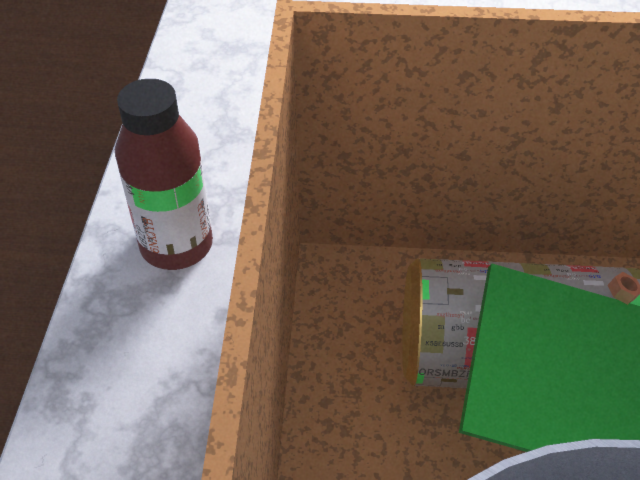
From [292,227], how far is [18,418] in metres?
0.18

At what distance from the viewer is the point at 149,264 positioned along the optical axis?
0.51m

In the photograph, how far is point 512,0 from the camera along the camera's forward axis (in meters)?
0.68

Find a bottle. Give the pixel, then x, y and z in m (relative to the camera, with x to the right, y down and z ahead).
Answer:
(162,176), at (-0.084, -0.034, 0.442)

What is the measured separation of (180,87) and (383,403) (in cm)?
29.6

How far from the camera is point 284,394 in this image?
43.7 centimetres

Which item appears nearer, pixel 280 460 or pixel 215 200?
pixel 280 460

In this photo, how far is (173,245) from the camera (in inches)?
19.09

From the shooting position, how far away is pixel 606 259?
504 mm

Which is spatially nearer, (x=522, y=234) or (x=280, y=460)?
(x=280, y=460)

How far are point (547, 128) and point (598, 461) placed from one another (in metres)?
0.19

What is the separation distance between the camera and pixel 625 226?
0.48 meters

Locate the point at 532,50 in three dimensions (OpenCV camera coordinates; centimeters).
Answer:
(10.1, -9.0, 39.4)

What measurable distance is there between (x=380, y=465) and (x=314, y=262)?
13.5 centimetres

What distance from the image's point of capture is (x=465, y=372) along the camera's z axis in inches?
16.08

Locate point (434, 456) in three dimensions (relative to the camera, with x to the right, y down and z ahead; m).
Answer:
(0.058, 0.110, 0.421)

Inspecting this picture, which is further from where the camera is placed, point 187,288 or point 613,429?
point 187,288

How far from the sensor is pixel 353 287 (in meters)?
0.49
